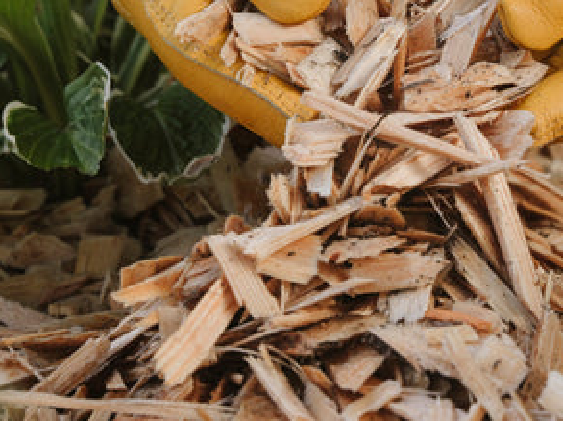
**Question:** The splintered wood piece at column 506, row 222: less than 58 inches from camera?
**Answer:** Yep

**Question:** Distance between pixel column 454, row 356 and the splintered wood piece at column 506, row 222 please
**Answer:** About 3.2 inches

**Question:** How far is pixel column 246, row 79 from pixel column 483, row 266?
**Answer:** About 5.8 inches

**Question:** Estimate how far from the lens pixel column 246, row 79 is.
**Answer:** About 28.5 inches

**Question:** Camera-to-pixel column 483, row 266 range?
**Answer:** About 27.8 inches

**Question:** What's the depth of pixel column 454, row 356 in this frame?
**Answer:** About 25.3 inches

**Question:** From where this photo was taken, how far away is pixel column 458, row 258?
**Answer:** About 27.6 inches

